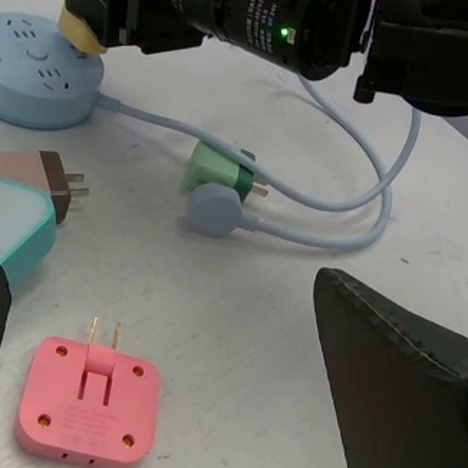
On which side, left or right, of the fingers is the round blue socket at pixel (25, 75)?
left
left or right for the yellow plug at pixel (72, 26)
left
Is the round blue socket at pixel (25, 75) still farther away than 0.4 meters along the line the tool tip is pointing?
No.
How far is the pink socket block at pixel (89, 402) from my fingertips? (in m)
0.140
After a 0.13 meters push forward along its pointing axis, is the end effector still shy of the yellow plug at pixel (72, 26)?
Yes.
